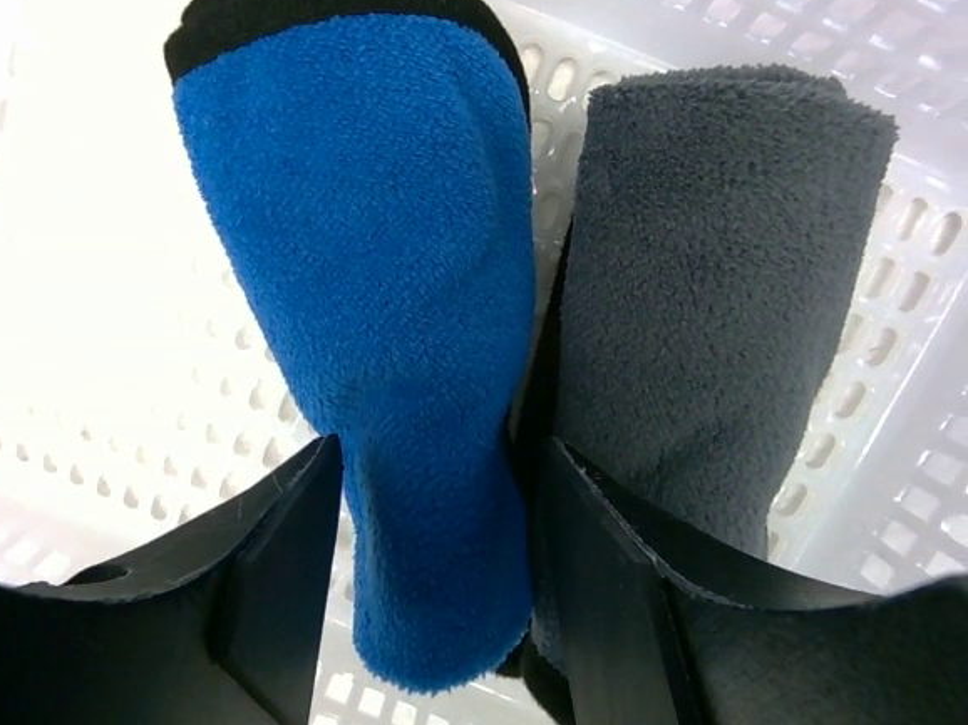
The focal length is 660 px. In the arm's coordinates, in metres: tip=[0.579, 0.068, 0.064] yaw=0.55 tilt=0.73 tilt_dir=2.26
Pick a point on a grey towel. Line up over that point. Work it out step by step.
Grey towel: pixel (727, 179)
Where the gripper would land: (439, 453)
Offset right in the image ≈ 0.057 m
Offset up in the image ≈ 0.058 m
Image right, in the arm's axes = (cos(yaw), sin(yaw)) = (cos(0.55), sin(0.55)) = (0.853, 0.523)
Image up, in the arm's axes = (-sin(yaw), cos(yaw)) = (-0.523, 0.853)
Move = offset right · image right + offset up · image up = 0.057 · (0.853, 0.523) + 0.058 · (-0.523, 0.853) = (0.018, 0.079) m
Target = tip + move = (0.579, 0.068) + (0.018, 0.079) = (0.597, 0.147) m
Distance to move = √(0.018² + 0.079²) = 0.081 m
Lined up before the move (within 0.02 m)? 0.081 ≥ 0.02, so no
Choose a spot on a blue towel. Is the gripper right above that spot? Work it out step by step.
Blue towel: pixel (352, 104)
Where the gripper would land: (439, 453)
Offset right in the image ≈ -0.015 m
Offset up in the image ≈ 0.073 m
Image right, in the arm's axes = (cos(yaw), sin(yaw)) = (cos(0.55), sin(0.55)) = (0.853, 0.523)
Image up, in the arm's axes = (-sin(yaw), cos(yaw)) = (-0.523, 0.853)
Move = offset right · image right + offset up · image up = -0.015 · (0.853, 0.523) + 0.073 · (-0.523, 0.853) = (-0.051, 0.054) m
Target = tip + move = (0.579, 0.068) + (-0.051, 0.054) = (0.528, 0.122) m
Distance to move = √((-0.051)² + 0.054²) = 0.074 m
Lined up (within 0.02 m)? 0.074 ≥ 0.02, so no
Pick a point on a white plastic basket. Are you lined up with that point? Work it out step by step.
White plastic basket: pixel (76, 414)
Where the gripper would land: (439, 453)
Offset right in the image ≈ -0.116 m
Offset up in the image ≈ -0.002 m
Image right, in the arm's axes = (cos(yaw), sin(yaw)) = (cos(0.55), sin(0.55)) = (0.853, 0.523)
Image up, in the arm's axes = (-sin(yaw), cos(yaw)) = (-0.523, 0.853)
Move = offset right · image right + offset up · image up = -0.116 · (0.853, 0.523) + (-0.002) · (-0.523, 0.853) = (-0.098, -0.062) m
Target = tip + move = (0.579, 0.068) + (-0.098, -0.062) = (0.481, 0.006) m
Distance to move = √((-0.098)² + (-0.062)²) = 0.116 m
Lined up (within 0.02 m)? 0.116 ≥ 0.02, so no
